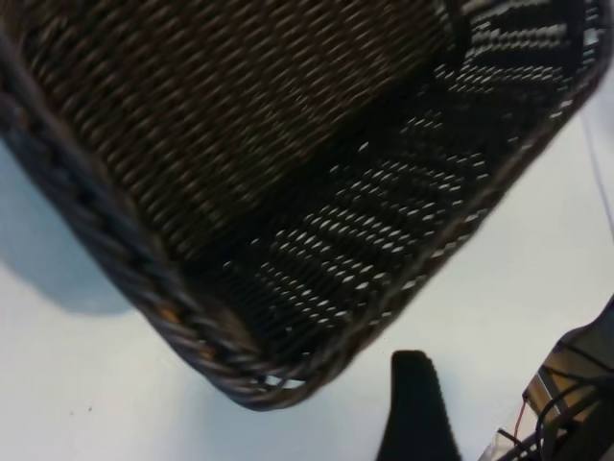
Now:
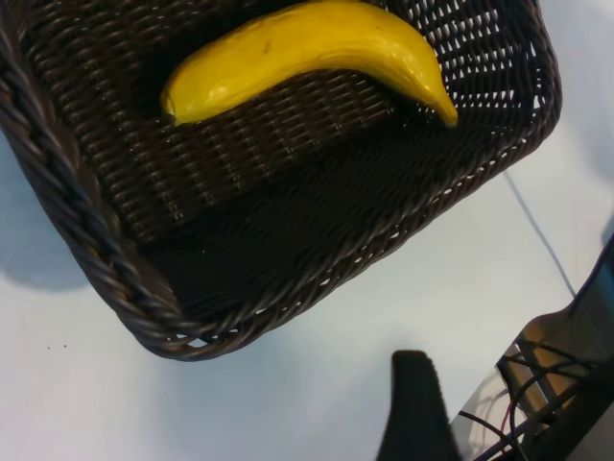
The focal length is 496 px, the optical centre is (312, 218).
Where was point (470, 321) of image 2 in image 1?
[504, 341]
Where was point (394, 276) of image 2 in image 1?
[431, 300]
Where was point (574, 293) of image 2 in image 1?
[606, 302]
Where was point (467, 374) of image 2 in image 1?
[501, 396]
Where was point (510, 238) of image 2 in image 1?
[545, 252]
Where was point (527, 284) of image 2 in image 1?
[559, 299]
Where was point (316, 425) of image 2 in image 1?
out of view
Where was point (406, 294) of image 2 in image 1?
[443, 319]
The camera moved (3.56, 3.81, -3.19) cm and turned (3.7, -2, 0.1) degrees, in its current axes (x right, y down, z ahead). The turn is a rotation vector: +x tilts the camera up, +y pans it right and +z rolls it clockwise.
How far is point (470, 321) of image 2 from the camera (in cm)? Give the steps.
In image 1: (504, 341)
Lens distortion: small
Corrected for the turn = (504, 341) rotated by (-3.7, 2, -0.1) degrees = (528, 377)
Parallax in x = 528 − 470 = 58 px
Pixels from centre = 528 − 312 = 216 px
Depth = (focal length × move right − pixels from centre × move ahead) ÷ parallax = (496 × 3.56 − 216 × (-3.19)) ÷ 58 = (1765.76 − (-689.04)) ÷ 58 = 2454.8 ÷ 58 = 42.3 cm
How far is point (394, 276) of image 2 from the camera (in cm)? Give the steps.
In image 1: (431, 300)
Lens distortion: small
Corrected for the turn = (431, 300) rotated by (-3.7, 2, -0.1) degrees = (451, 334)
Parallax in y = 334 − 276 = 58 px
Pixels from centre = 334 − 218 = 116 px
Depth = (focal length × move down − pixels from centre × move ahead) ÷ parallax = (496 × 3.81 − 116 × (-3.19)) ÷ 58 = (1889.76 − (-370.04)) ÷ 58 = 2259.8 ÷ 58 = 39.0 cm
